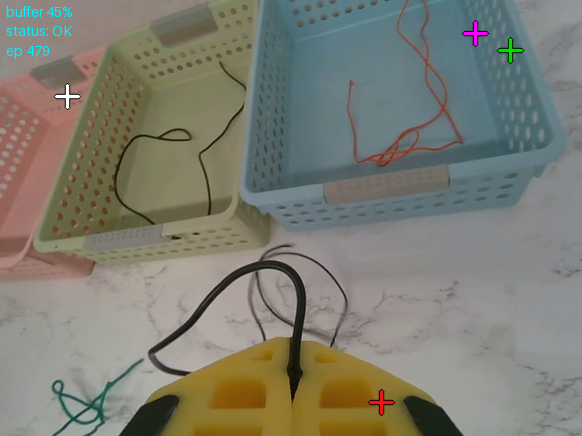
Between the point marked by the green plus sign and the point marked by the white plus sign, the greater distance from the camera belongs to the point marked by the white plus sign.
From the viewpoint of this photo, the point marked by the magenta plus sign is 13 in away.
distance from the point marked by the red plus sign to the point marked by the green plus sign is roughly 12 in
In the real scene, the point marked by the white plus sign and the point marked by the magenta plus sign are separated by 21 in, point to point.
